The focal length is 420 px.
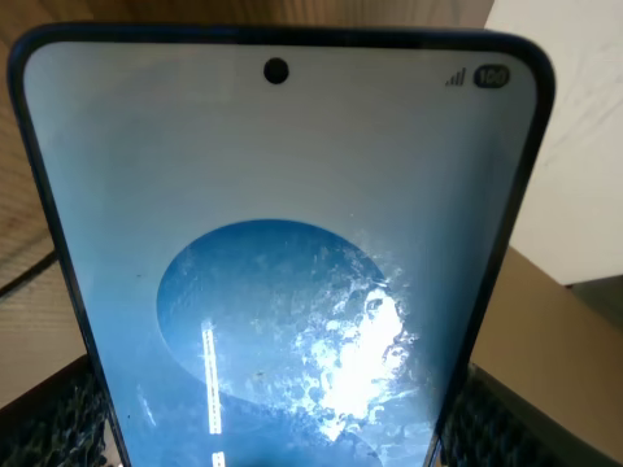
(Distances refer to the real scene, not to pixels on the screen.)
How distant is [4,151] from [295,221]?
12.2 cm

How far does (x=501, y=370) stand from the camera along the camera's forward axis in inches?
33.88

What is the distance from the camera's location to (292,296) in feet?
0.24

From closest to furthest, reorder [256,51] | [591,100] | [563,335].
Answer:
[256,51]
[591,100]
[563,335]

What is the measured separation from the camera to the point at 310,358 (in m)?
0.08

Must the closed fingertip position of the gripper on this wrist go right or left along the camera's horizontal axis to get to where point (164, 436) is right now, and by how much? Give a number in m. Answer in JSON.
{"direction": "left", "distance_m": 0.025}

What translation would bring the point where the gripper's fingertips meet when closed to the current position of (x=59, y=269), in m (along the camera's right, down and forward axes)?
(-0.116, -0.016, 0.102)

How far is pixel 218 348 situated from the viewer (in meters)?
0.08

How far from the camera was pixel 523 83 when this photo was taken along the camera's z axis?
0.06 m

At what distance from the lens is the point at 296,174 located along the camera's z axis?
64 millimetres

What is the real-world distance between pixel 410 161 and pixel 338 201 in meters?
0.01

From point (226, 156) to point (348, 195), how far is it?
0.02 meters

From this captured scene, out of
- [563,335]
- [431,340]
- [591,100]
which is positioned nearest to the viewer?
[431,340]

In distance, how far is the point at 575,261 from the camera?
2.557ft

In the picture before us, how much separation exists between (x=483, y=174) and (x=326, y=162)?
0.02 metres

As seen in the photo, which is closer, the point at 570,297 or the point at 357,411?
the point at 357,411

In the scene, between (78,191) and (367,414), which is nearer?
(78,191)

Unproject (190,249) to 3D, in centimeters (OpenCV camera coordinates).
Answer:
(-2.0, 0.3, 6.9)

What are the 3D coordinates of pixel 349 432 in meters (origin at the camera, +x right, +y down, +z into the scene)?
(0.008, 0.043, 0.090)

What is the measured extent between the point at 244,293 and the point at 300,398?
0.03m

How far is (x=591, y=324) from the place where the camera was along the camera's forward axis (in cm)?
85.3

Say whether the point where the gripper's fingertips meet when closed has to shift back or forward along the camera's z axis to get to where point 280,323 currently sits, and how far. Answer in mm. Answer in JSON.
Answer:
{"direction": "back", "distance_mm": 18}

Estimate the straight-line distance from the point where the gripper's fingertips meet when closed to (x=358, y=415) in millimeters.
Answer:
19

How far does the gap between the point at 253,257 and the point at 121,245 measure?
0.073 feet

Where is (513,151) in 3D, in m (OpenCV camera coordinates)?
(0.029, -0.012, 0.062)

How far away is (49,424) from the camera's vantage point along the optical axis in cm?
6.7
